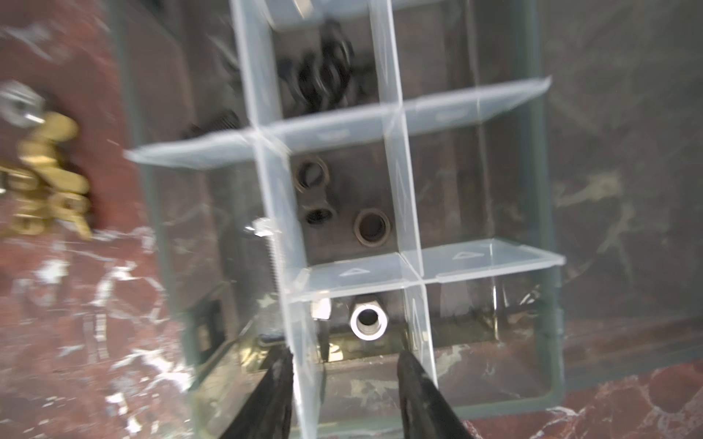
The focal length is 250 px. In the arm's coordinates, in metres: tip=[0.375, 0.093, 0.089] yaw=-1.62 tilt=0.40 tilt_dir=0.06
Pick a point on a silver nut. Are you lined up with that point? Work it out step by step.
Silver nut: pixel (368, 323)
Spot straight below the gripper: (345, 289)
Error right in the image ≈ 0.016 m
Error up in the image ≈ -0.020 m
Image right, in the arm's axes = (cos(yaw), sin(yaw)) = (cos(-1.62), sin(-1.62)) = (-0.049, -0.999)
Image up, in the arm's axes = (-sin(yaw), cos(yaw)) = (0.999, -0.049)
Move = error right × image right + error up × image up = 0.016 × (-0.049, -0.999) + (-0.020) × (0.999, -0.049) = (-0.021, -0.015) m
Target = tip + move = (0.375, 0.093) + (-0.021, -0.015) = (0.354, 0.078) m
Length of the move = √((-0.021)² + (-0.015)²) = 0.026 m
Lined up (within 0.02 m)? 0.026 ≥ 0.02, so no
